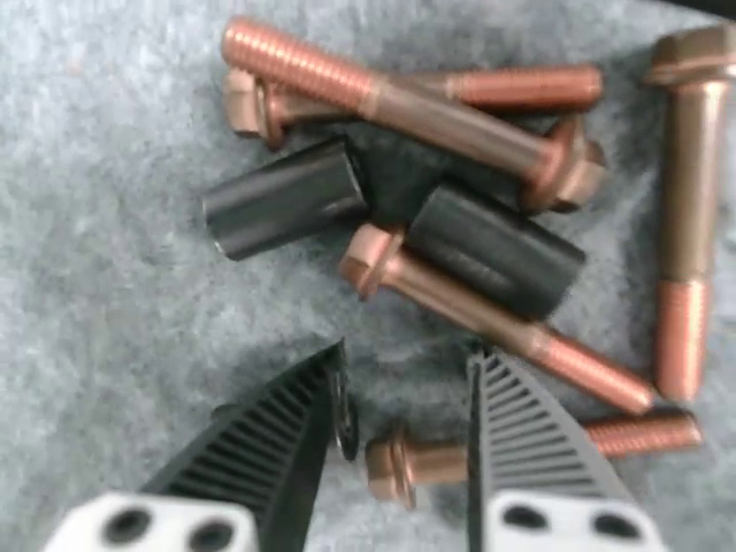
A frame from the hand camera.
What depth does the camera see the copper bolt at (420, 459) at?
Roughly 4.9 in from the viewpoint.

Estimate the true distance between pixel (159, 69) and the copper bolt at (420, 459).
Straight line: 4.3 in.

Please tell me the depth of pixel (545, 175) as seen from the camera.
It's roughly 3.9 in from the lens.

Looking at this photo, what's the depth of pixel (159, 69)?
The depth is 4.7 in.

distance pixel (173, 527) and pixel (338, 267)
approx 2.3 in

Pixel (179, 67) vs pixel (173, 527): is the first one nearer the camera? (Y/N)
N.

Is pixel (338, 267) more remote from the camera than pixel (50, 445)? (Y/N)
N.

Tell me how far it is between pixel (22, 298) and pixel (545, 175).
approx 5.3 in

